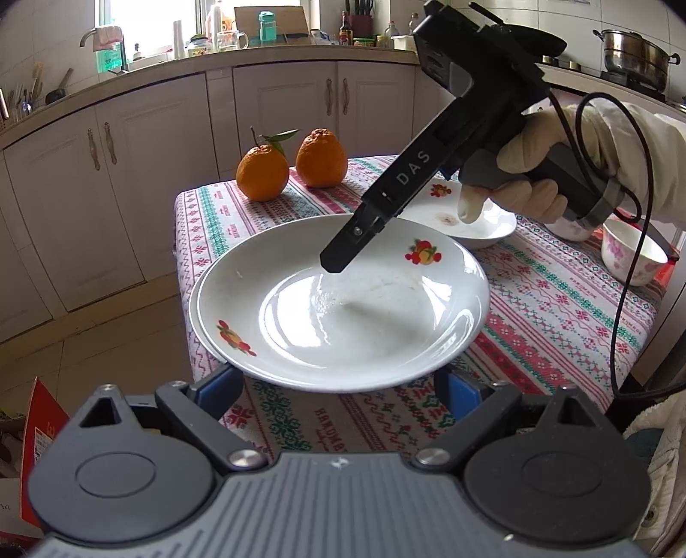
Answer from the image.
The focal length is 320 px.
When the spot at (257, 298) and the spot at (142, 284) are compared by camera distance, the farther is the spot at (142, 284).
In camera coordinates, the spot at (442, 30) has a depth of 13.2 centimeters.
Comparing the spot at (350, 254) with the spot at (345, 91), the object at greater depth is the spot at (345, 91).
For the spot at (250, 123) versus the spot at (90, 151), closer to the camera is the spot at (90, 151).
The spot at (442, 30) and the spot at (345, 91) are 107.1 centimeters apart.
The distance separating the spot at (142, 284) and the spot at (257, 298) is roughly 109.1 centimeters.
